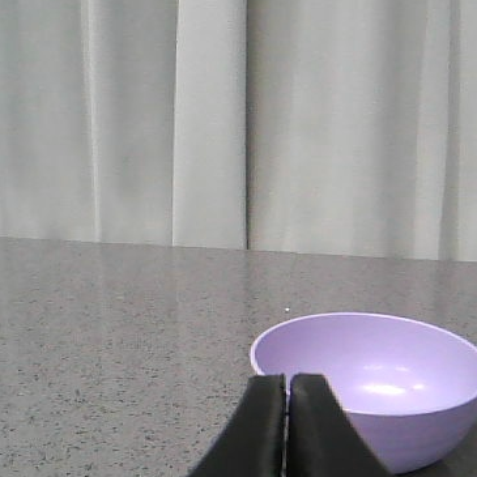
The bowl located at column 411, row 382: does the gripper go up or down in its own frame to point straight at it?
Down

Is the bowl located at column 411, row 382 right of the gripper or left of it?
Right

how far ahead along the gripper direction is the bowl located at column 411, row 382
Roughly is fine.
About 25 centimeters

